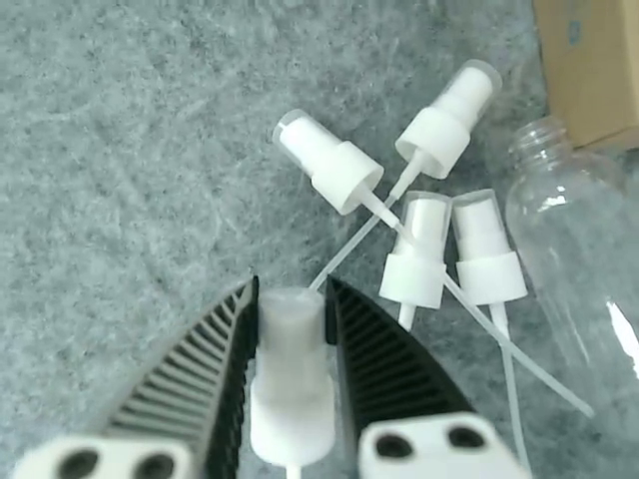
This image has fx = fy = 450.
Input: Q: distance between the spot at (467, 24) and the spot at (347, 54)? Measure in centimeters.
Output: Somewhere around 4.7cm.
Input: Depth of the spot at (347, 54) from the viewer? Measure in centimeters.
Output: It's 17.4cm away.
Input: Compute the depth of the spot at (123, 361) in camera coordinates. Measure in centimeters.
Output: 17.9cm from the camera.
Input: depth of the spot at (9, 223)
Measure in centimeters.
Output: The spot at (9, 223) sits about 18.3cm away.
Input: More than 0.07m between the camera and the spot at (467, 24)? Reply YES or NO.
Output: YES.
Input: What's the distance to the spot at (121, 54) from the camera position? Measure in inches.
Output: It's 7.1in away.
